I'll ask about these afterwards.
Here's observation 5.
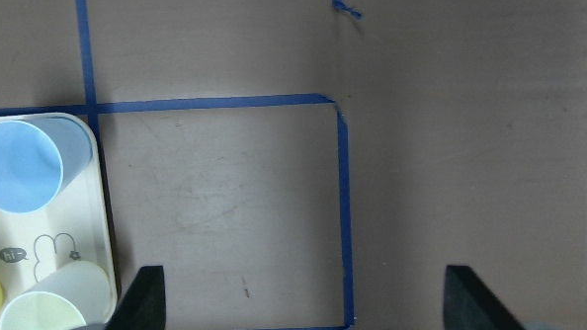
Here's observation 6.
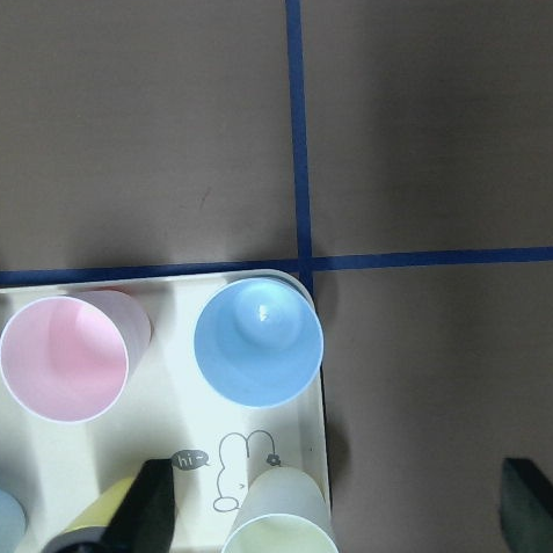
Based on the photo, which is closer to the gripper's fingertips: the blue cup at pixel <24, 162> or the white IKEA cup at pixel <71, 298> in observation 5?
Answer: The white IKEA cup
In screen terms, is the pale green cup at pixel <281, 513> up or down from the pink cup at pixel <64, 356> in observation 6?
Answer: Down
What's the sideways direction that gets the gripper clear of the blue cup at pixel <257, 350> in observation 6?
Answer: Right
